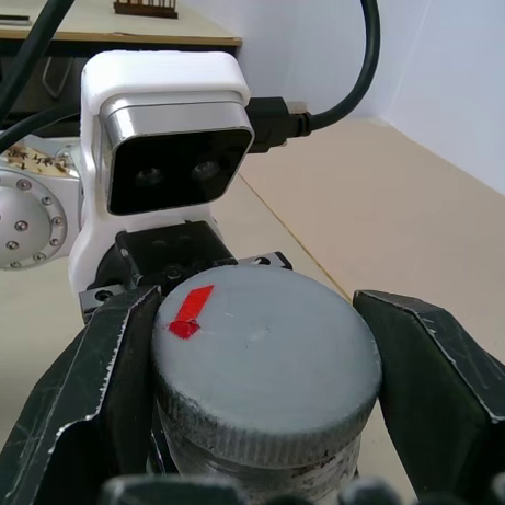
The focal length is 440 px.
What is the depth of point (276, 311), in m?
0.094
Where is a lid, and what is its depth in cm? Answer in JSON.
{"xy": [264, 362], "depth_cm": 8.2}
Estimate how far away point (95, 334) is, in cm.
7.4
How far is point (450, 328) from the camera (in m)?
0.073
